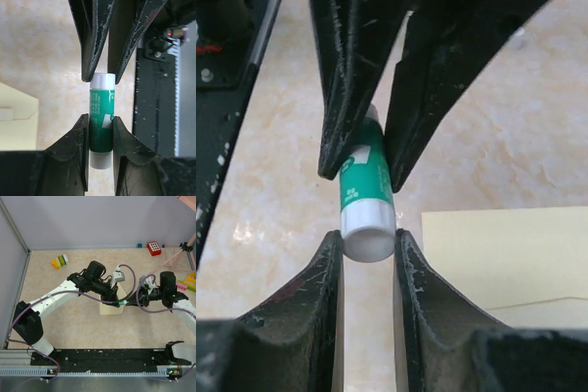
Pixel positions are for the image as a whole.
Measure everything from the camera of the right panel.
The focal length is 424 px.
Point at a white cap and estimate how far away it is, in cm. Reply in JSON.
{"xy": [367, 233], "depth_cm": 13.5}
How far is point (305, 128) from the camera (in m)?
0.444
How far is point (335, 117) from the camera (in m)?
0.157
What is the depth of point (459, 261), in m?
0.351
